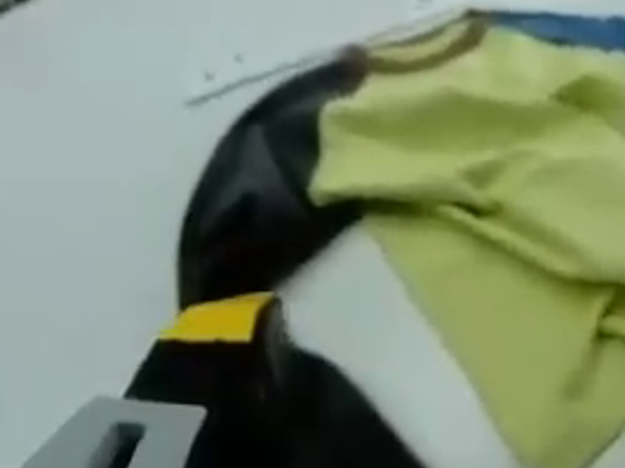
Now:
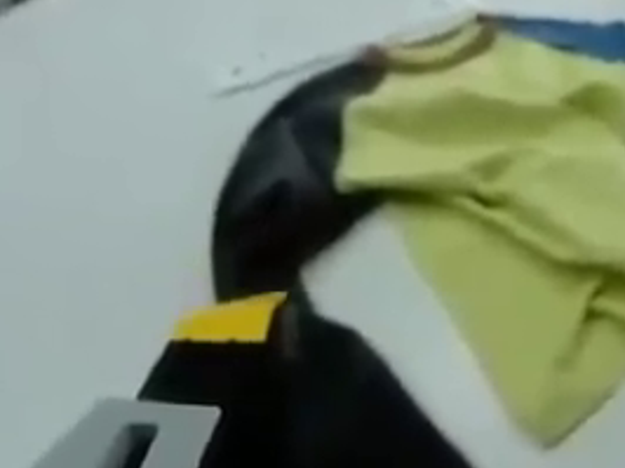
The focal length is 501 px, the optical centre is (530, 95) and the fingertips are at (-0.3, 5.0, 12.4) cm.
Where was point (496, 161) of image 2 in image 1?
[488, 165]
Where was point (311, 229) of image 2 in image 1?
[284, 244]
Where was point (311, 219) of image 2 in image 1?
[284, 234]
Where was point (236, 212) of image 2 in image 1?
[204, 227]
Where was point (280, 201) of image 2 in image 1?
[250, 215]
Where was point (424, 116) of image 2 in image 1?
[408, 119]
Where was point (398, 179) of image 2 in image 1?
[380, 189]
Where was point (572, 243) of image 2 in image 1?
[575, 255]
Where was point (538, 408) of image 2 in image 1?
[543, 444]
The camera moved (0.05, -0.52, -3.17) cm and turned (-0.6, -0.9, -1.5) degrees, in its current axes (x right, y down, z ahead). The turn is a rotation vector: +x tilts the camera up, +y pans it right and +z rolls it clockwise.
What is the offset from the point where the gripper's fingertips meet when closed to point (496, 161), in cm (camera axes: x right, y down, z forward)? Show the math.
In image 1: (488, 165)
Lens distortion: small
Corrected for the turn = (488, 165) rotated by (0.6, 0.9, 1.5) degrees = (494, 159)
Shift in x = 494 - 496 = -2 px, too small to triangulate
Estimated depth ~ 33.3 cm
Right of the camera = (x - centre x) * depth / focal length = (496 - 530) * 33.3 / 501 = -2.3 cm
Down from the camera = (y - centre y) * depth / focal length = (161 - 95) * 33.3 / 501 = 4.4 cm
From the fingertips = (right, down, depth) - fingertips = (-2.3, 4.4, 33.3) - (-0.3, 5.0, 12.4) = (-2.0, -0.6, 20.9) cm
Would the fingertips close on that exact spot? no
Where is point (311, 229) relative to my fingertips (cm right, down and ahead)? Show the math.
In image 1: (284, 244)
Lens distortion: too large to triangulate
Estimated depth ~ 27.4 cm
Right of the camera ~ -13.3 cm
Down from the camera ~ 8.0 cm
From the fingertips = (right, down, depth) - fingertips = (-13.3, 8.0, 27.4) - (-0.3, 5.0, 12.4) = (-13.0, 3.0, 15.0) cm
Would the fingertips close on that exact spot? no
